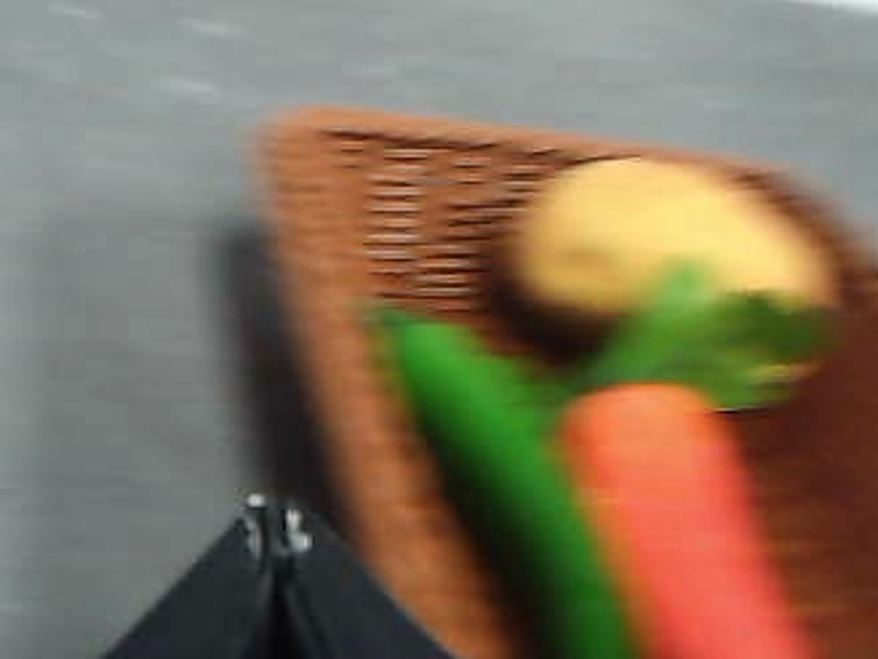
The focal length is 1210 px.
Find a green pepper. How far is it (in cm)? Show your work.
Location: (484, 414)
Endpoints: (484, 546), (578, 502)
Span in pixels = √((578 − 484)² + (546 − 502)²) = 104 px
Physical span ≈ 2.4 cm
Depth = focal length × physical span / span in pixels = 1210 × 2.4 / 104 = 27.9 cm
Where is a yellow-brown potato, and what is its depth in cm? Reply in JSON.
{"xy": [609, 222], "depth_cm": 34.9}
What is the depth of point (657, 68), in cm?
69.7
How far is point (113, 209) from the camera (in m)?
0.424
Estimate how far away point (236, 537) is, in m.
0.120
